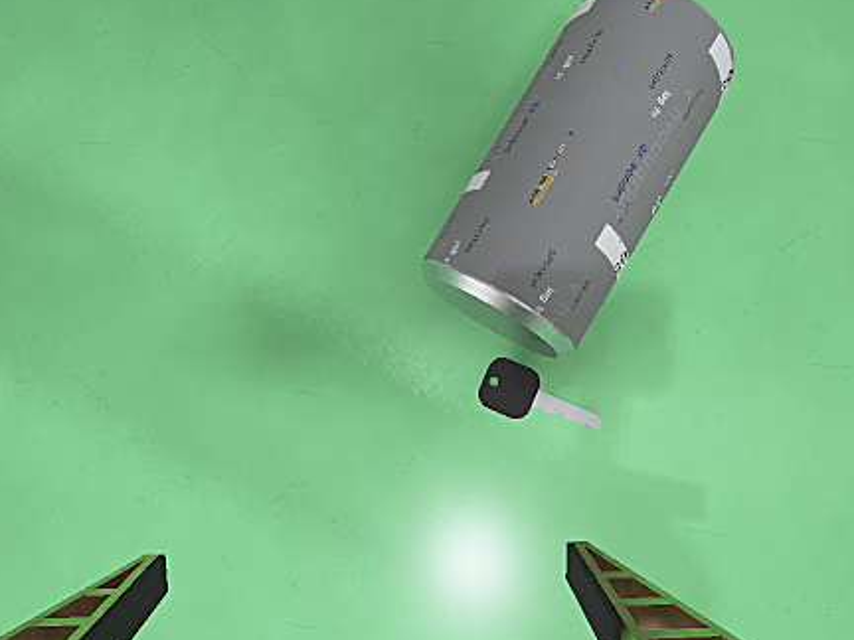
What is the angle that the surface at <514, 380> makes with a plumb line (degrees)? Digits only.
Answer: 90
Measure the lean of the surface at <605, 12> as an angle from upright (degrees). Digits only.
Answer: 56
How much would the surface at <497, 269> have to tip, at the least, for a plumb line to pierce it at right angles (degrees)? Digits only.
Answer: 8
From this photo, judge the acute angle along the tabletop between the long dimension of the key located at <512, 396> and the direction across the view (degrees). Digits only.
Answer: 23
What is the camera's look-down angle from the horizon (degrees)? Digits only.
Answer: 81
